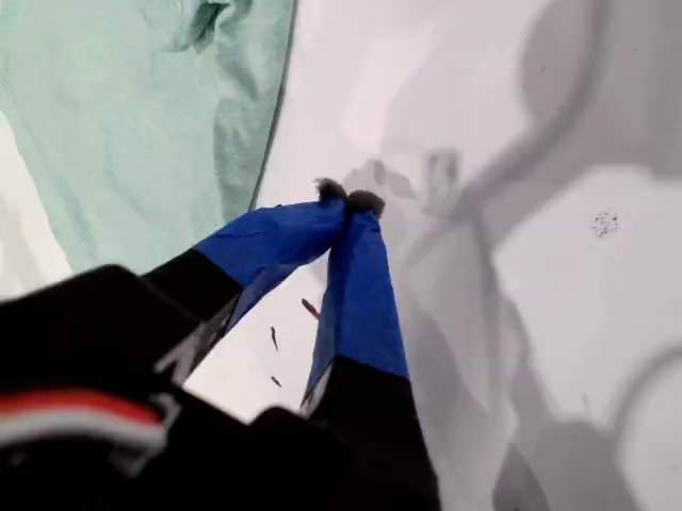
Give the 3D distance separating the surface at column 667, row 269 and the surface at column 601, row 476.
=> 51 millimetres
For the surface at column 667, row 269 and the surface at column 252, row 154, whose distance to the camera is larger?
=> the surface at column 252, row 154
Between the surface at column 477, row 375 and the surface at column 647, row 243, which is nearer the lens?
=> the surface at column 647, row 243
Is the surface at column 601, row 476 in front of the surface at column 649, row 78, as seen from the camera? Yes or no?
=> no
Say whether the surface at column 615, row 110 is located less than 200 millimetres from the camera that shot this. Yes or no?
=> yes
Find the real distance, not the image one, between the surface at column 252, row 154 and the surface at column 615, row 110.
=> 140 millimetres
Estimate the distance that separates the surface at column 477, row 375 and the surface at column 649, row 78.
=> 82 millimetres
